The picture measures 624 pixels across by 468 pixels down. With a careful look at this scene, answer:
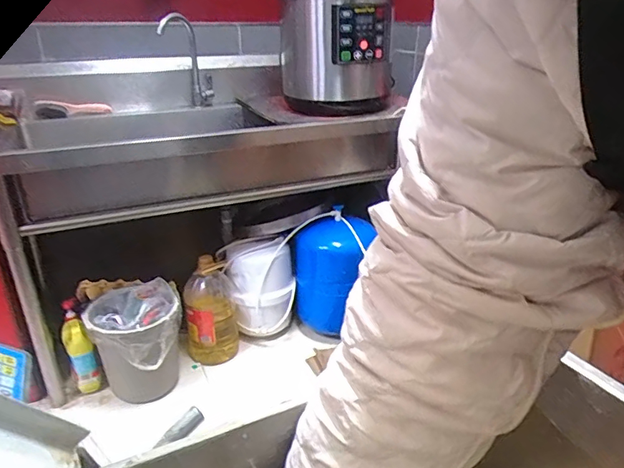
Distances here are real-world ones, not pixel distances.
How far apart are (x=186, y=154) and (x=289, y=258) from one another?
0.57m

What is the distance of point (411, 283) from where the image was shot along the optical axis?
0.22 meters

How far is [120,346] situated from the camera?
50.56 inches

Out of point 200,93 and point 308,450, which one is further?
point 200,93

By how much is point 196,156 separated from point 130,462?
107.9 cm

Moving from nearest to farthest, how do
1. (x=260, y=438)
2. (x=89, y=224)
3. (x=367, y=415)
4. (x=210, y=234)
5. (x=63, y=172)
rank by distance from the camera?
(x=367, y=415) → (x=260, y=438) → (x=63, y=172) → (x=89, y=224) → (x=210, y=234)

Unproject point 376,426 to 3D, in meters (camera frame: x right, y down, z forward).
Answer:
(0.033, 0.100, 0.248)

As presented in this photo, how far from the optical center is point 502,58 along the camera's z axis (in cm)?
16.3

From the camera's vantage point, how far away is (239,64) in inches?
73.69

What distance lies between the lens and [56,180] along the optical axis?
113.7cm

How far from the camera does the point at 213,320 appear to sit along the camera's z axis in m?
1.58

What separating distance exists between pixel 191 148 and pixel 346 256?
0.65m

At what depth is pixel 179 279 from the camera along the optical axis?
179.2 cm

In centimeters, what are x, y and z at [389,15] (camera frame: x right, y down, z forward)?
(24.6, -69.1, 151.7)

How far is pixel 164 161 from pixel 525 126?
3.857 feet

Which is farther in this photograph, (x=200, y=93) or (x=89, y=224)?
(x=200, y=93)

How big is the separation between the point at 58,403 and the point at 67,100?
0.94 meters

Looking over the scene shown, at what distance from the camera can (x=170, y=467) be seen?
284 millimetres

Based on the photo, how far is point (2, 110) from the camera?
1.38 m

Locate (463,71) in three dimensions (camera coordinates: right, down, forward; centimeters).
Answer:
(5.6, -6.0, 17.6)

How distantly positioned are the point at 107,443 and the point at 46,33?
48.36 inches

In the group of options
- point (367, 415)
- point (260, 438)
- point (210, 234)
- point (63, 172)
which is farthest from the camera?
point (210, 234)

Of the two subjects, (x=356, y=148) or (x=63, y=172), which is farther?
(x=356, y=148)
